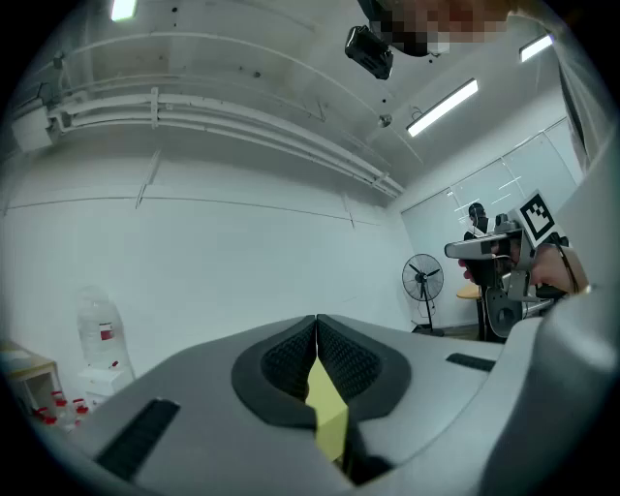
What's farther from the viewpoint: the spot at (380, 241) or the spot at (352, 228)?
A: the spot at (380, 241)
B: the spot at (352, 228)
A

Is the spot at (387, 311) nearer to the point the photo was taken from than the spot at (238, 282)?
A: Yes
B: No
B

Between the spot at (302, 122) and the spot at (352, 228), how far is it?
A: 5.7 feet
B: 4.1 feet
A

Which one is more in the foreground, the spot at (302, 122) or the spot at (218, 311)?
A: the spot at (302, 122)
B: the spot at (218, 311)
B

Distance between the spot at (218, 311) and the spot at (201, 302) please
A: 0.4 feet
B: 1.9 feet
C: 0.9 feet
A

What's the depth of the spot at (201, 302) in this frame?
A: 4.6 feet
B: 1.0 feet
C: 2.8 feet
D: 1.7 feet
C

What's the spatial distance between the spot at (387, 311) and the spot at (238, 282)?
A: 6.6 feet
B: 11.2 feet
A

